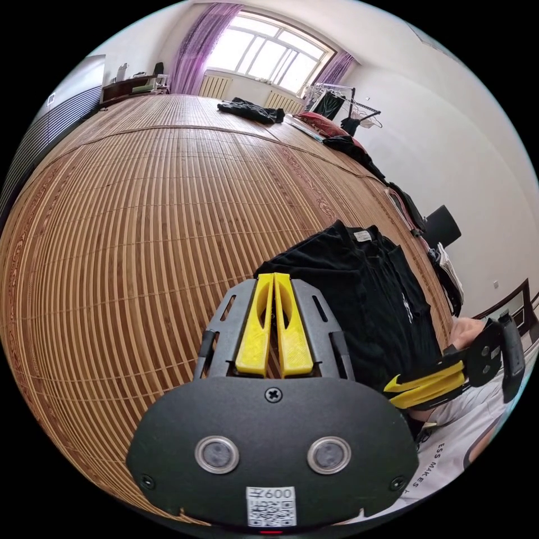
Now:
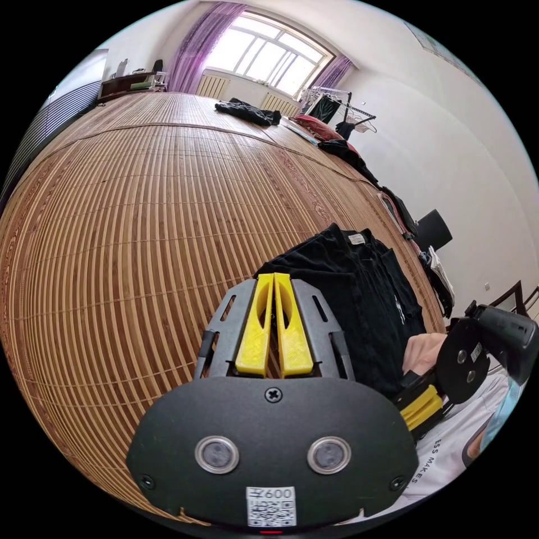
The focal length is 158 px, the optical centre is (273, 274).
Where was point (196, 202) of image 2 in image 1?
[198, 202]
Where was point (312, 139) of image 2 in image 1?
[317, 136]
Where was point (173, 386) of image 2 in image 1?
[174, 383]
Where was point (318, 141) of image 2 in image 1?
[323, 138]
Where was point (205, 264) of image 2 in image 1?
[206, 263]
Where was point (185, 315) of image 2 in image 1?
[187, 314]
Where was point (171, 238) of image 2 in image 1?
[174, 238]
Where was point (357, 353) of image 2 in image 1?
[361, 353]
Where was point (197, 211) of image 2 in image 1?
[200, 211]
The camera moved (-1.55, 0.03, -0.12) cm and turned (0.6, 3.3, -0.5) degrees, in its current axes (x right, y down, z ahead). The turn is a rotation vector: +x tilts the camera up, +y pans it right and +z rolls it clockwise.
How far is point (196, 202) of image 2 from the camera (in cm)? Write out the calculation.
Same point in image 1: (198, 202)
Lens distortion: too large to triangulate
Estimated depth ≈ 33.1 cm
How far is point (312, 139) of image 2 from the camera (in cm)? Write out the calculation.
Same point in image 1: (317, 136)
Lens distortion: too large to triangulate
Estimated depth ≈ 130.6 cm
